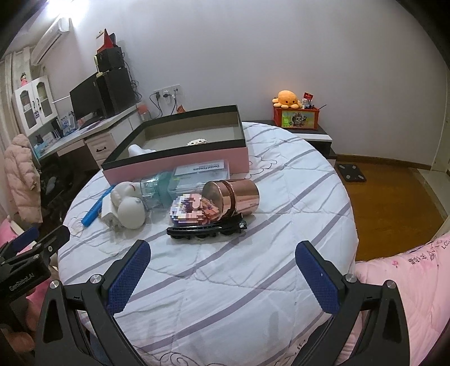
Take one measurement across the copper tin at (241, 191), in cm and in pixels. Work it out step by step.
True size ≈ 4.4 cm
Edge pixels: (236, 179), (250, 214)
Apparent size = sqrt((250 - 236)^2 + (214 - 179)^2) = 38 px
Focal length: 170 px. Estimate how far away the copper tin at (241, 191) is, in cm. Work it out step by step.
Depth = focal length * true size / apparent size = 170 * 4.4 / 38 = 19.7 cm
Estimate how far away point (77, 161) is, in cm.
184.9
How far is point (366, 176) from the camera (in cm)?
122.5
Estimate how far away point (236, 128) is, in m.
0.427
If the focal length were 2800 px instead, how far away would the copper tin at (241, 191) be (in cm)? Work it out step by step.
Depth = focal length * true size / apparent size = 2800 * 4.4 / 38 = 324.2 cm
